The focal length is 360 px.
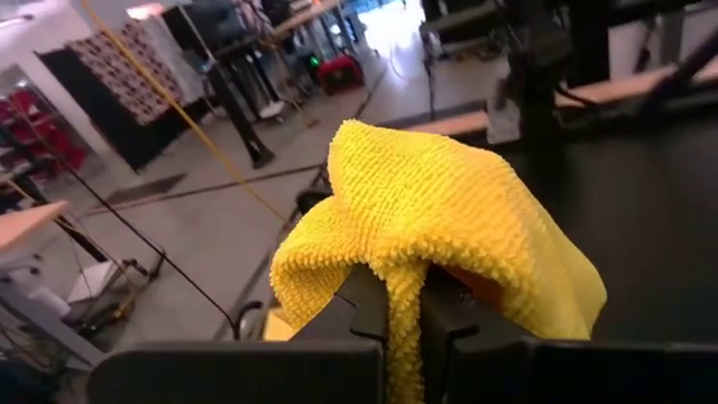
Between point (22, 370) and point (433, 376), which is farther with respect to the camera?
point (22, 370)

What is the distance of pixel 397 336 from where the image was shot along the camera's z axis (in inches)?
3.15

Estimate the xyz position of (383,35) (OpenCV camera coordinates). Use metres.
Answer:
(0.269, -2.184, 4.642)

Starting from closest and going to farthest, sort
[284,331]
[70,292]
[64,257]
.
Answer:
[284,331] → [70,292] → [64,257]

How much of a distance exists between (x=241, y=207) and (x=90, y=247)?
40.68 inches

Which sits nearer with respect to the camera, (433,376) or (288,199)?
(433,376)

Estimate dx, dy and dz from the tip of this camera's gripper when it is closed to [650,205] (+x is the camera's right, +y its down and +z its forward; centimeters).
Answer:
(31.5, -1.9, 29.7)

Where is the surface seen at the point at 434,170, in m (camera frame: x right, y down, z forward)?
(0.018, -0.009, 0.091)

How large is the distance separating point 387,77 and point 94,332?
339.3 centimetres

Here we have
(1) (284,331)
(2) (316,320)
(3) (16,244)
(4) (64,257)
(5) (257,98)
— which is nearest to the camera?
(2) (316,320)

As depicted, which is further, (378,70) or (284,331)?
(378,70)

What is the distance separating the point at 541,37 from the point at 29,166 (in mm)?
2568

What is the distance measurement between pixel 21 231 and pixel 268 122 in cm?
320.1

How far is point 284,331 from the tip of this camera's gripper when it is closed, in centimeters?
22.5

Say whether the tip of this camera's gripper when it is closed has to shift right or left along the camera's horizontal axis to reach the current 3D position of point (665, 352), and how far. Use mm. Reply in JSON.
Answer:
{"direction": "right", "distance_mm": 19}

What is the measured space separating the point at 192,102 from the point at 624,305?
18.550ft

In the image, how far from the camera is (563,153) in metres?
0.540

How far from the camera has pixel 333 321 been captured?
0.063 metres

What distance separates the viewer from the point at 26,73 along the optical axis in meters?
3.992

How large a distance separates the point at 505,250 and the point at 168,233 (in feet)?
10.694

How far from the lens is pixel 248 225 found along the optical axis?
8.322 ft

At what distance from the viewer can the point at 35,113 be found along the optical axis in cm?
411.1

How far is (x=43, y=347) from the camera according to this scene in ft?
6.422

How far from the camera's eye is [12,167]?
1947 millimetres

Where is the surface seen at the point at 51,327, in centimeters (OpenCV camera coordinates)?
(-138.7, 54.1, 160.3)

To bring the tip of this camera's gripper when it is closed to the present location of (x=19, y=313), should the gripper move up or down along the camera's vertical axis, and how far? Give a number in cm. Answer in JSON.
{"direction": "down", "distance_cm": 43.9}

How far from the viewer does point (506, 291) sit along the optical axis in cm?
8.1
